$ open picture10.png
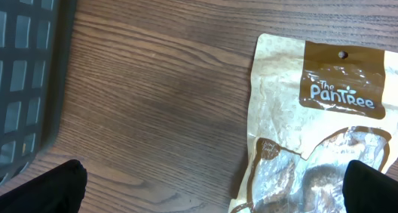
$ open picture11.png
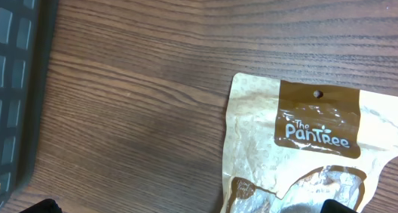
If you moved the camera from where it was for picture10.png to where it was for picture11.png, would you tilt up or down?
Up
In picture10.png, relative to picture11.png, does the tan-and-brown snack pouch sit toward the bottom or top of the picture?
Top
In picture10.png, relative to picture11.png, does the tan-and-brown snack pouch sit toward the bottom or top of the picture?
Top
